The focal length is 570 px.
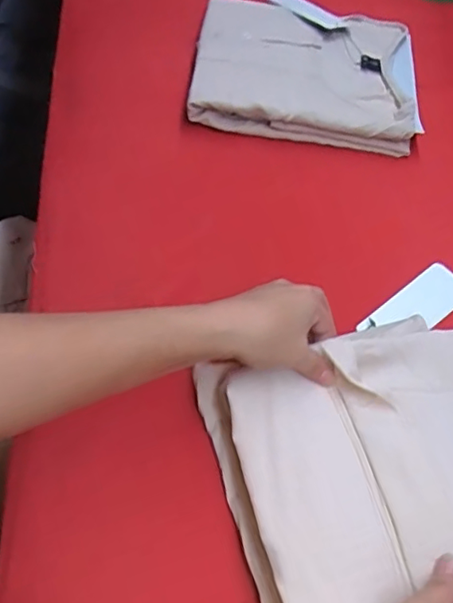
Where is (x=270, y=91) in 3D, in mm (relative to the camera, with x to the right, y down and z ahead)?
(49, -229, 641)

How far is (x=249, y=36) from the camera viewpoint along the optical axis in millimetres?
680

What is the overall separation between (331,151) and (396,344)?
0.873 ft

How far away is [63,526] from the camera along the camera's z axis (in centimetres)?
43.3

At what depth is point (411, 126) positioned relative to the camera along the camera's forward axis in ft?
2.026

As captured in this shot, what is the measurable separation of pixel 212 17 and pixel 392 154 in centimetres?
26.5

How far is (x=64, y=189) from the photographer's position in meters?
0.611

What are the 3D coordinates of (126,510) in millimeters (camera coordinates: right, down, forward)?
(-76, 160, 440)

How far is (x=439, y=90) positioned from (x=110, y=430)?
0.561m

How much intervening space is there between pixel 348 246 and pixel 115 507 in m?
0.360

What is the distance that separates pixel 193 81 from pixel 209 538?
18.36 inches

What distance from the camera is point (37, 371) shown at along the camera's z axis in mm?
348

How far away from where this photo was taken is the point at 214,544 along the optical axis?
420mm

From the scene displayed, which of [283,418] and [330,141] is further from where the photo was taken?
[330,141]

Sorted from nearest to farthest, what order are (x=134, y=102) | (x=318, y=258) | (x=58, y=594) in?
1. (x=58, y=594)
2. (x=318, y=258)
3. (x=134, y=102)

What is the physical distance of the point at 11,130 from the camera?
4.798 ft

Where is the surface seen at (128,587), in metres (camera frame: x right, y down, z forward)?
(-0.070, 0.207, 0.411)

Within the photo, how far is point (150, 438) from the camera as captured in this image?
18.17 inches

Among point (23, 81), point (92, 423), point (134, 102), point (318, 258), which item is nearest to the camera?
point (92, 423)

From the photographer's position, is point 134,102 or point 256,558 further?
point 134,102

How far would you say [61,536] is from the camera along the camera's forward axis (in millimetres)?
429

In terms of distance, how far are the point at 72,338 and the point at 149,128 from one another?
1.207 feet

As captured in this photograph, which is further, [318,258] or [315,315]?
[318,258]
